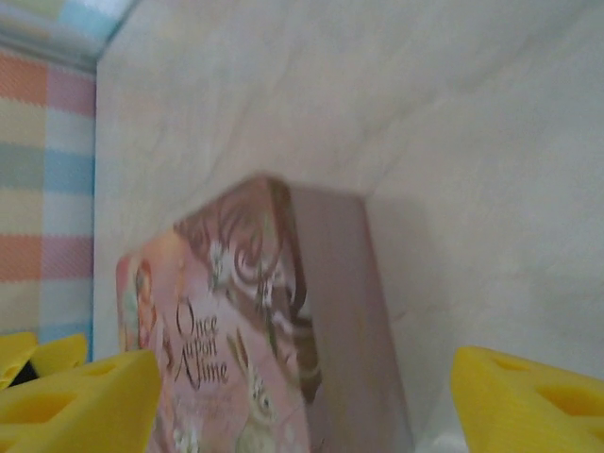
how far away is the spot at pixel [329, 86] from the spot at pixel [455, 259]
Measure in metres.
~0.159m
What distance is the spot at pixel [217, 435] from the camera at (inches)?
It's about 8.8in away.
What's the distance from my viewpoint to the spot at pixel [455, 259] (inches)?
I'd estimate 8.1in.
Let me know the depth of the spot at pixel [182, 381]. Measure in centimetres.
It's roughly 25.6cm from the lens.
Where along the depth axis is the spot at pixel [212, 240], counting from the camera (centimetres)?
I'd say 23.4cm.
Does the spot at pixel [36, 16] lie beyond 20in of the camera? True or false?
true
